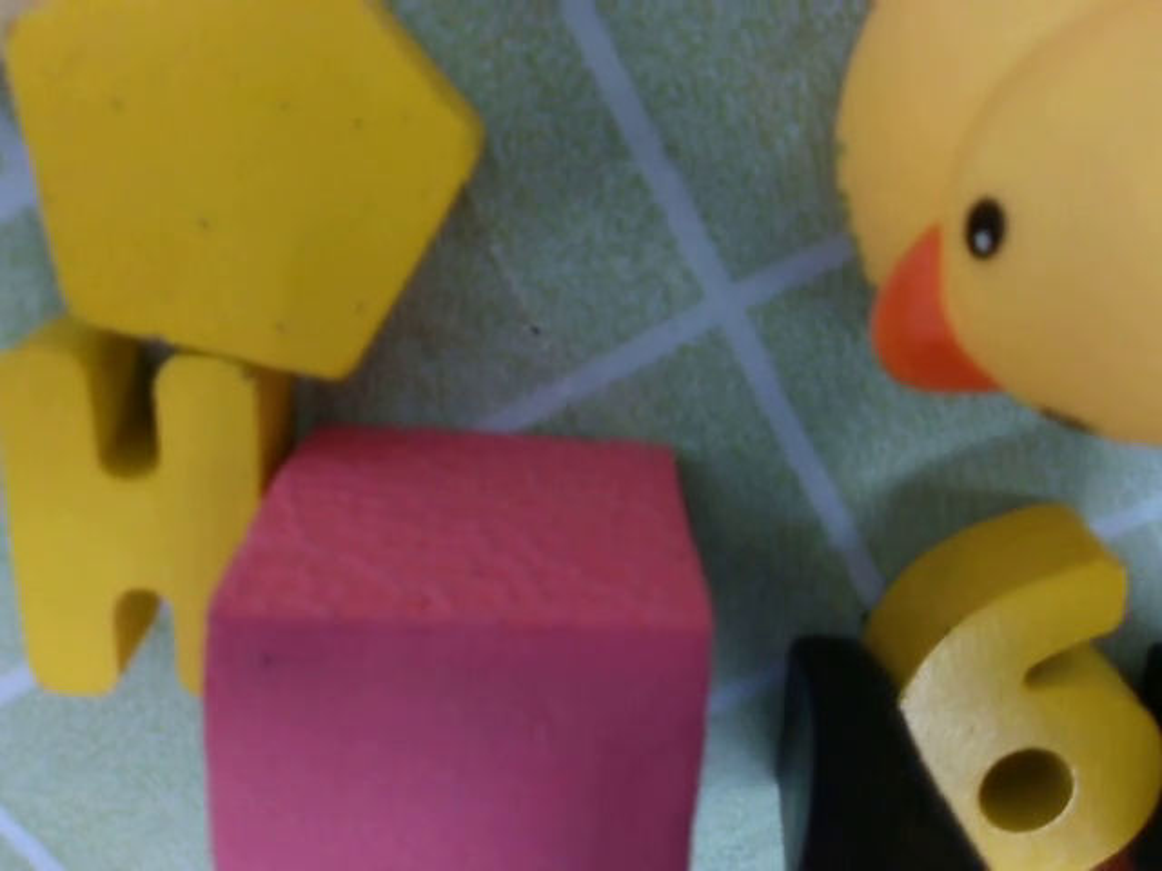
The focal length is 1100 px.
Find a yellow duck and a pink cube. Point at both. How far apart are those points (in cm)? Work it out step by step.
Yellow duck: pixel (1037, 198), depth ≈ 6.2 cm
Pink cube: pixel (456, 654), depth ≈ 7.1 cm
Offset in the image plane ≈ 4.3 cm
Depth offset = 7.1 - 6.2 = 0.9 cm
Distance = √(offset in the image plane² + depth offset²) = √(4.3² + 0.9²) = 4.4 cm
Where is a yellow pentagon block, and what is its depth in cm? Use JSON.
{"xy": [236, 173], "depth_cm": 8.2}
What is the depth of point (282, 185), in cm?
8.2
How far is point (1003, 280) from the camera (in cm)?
6.4
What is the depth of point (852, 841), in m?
0.075
